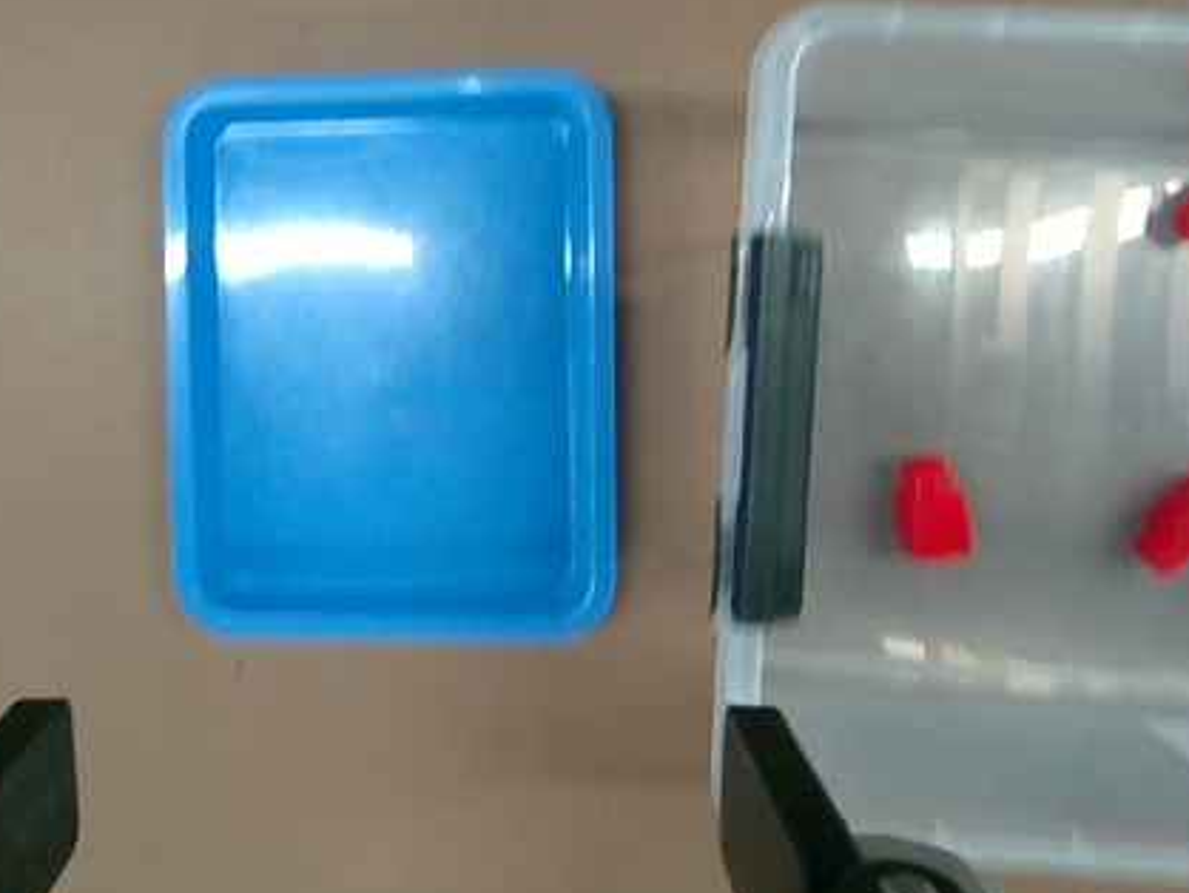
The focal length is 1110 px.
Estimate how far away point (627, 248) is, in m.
0.659
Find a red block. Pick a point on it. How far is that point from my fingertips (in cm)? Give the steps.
Where the fingertips would meet: pixel (397, 770), depth: about 16.4 cm
Red block: pixel (934, 510), depth: about 62.1 cm
Ahead = object depth - fingertip depth = 62.1 - 16.4 = 45.7 cm
Right of the fingertips: about 27.5 cm
Down from the fingertips: about 2.7 cm
Distance = sqrt(ahead^2 + right^2 + down^2) = sqrt(45.7^2 + 27.5^2 + 2.7^2) = 53.4 cm
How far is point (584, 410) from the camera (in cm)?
65.3
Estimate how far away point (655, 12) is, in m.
0.652
